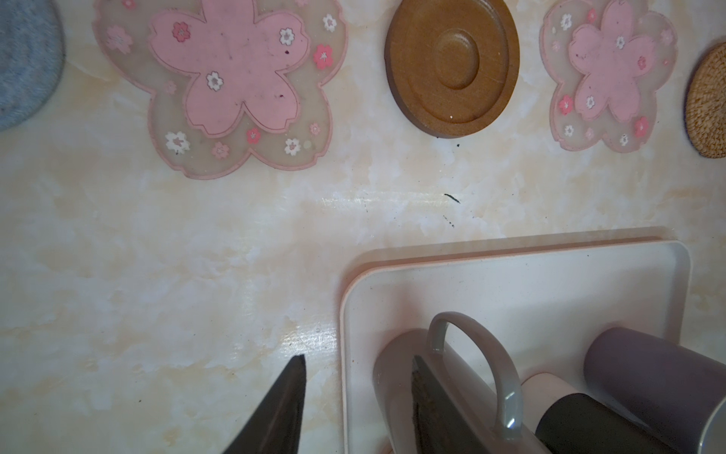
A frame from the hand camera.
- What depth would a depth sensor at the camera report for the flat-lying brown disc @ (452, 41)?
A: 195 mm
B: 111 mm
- A
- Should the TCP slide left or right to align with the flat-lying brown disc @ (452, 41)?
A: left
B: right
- B
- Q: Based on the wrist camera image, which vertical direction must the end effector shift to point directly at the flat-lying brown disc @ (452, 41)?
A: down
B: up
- B
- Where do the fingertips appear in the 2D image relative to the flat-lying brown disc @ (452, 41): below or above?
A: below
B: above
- A
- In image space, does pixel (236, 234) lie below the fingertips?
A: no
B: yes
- A
